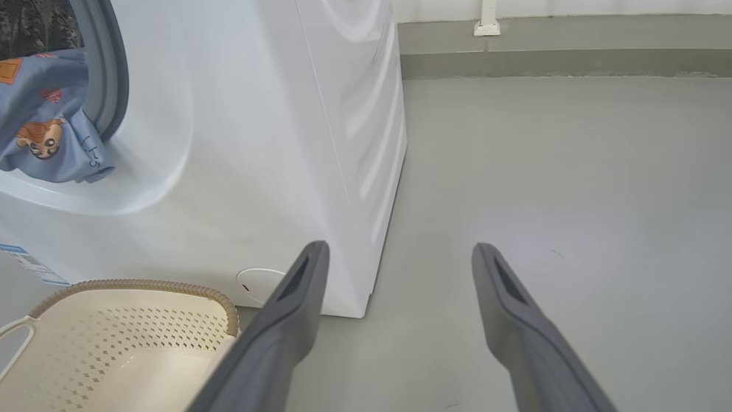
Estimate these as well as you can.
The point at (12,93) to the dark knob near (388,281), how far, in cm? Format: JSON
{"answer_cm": null}
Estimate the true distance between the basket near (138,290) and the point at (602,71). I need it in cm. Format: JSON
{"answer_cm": 102.1}
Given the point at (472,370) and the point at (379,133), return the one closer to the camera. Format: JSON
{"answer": "point at (472,370)"}
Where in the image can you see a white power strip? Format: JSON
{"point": null}
